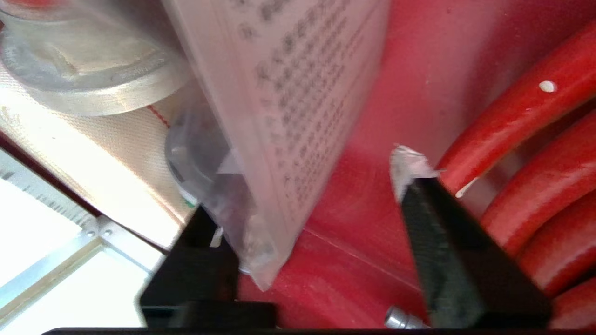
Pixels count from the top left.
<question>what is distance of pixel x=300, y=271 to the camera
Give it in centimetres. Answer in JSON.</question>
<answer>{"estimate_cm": 44.1}</answer>
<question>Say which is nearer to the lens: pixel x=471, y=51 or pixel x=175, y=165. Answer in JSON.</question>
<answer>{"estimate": "pixel x=471, y=51"}</answer>
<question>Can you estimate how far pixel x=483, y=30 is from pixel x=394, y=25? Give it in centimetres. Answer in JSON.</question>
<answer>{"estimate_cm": 4.4}</answer>
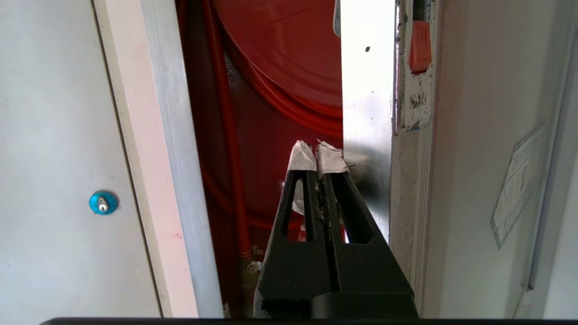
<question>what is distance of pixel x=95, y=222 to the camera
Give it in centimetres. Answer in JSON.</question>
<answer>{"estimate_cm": 57.7}</answer>
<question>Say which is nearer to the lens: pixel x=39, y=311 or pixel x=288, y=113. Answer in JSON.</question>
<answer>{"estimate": "pixel x=288, y=113"}</answer>
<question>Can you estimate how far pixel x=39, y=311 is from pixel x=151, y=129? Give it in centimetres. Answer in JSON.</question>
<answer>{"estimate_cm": 45.5}</answer>
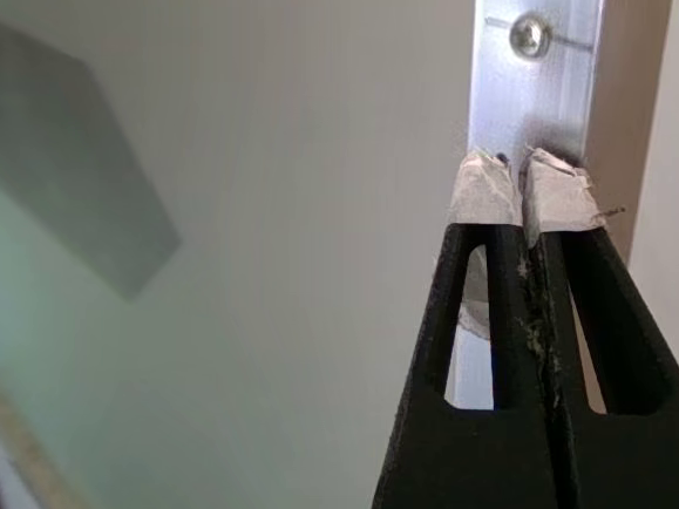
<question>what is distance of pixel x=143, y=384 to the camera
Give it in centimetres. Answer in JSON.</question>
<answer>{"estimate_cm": 45.9}</answer>
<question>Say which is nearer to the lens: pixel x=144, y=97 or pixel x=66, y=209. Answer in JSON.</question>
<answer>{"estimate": "pixel x=144, y=97"}</answer>
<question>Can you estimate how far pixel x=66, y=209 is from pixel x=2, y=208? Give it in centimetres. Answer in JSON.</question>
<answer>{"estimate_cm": 9.3}</answer>
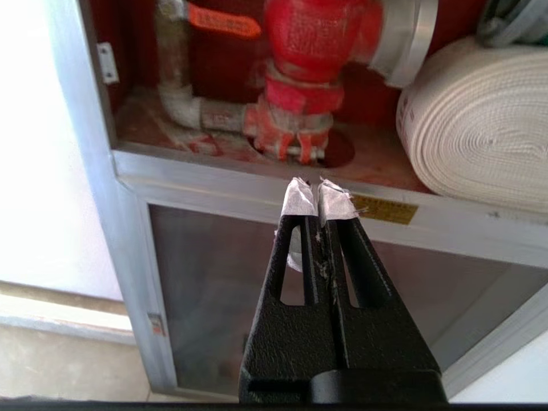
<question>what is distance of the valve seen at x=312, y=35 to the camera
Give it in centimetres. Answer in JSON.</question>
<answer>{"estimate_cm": 33.8}</answer>
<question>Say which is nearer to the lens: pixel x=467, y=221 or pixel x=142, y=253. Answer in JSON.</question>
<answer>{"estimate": "pixel x=467, y=221"}</answer>
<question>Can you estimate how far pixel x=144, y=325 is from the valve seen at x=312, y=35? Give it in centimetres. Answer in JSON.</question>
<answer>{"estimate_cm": 60.7}</answer>
